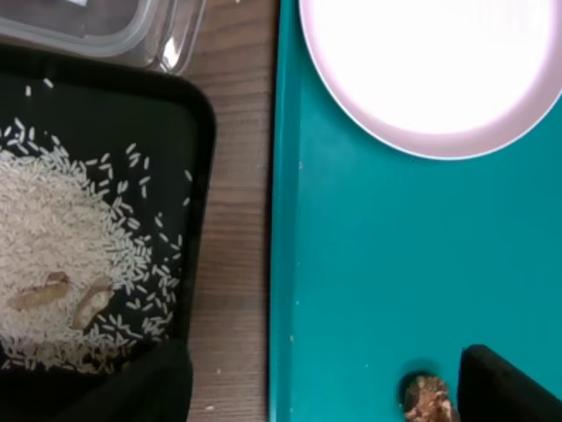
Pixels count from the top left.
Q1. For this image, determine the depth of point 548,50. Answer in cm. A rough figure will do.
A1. 29 centimetres.

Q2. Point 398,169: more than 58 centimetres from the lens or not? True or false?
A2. False.

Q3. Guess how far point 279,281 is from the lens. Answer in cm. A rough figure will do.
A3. 29 centimetres.

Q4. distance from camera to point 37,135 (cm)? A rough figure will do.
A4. 26 centimetres.

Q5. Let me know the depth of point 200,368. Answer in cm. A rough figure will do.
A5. 30 centimetres.

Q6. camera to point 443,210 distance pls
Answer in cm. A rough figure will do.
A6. 30 centimetres.

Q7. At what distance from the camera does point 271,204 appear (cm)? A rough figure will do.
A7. 29 centimetres.

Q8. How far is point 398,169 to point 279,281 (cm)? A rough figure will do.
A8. 10 centimetres.

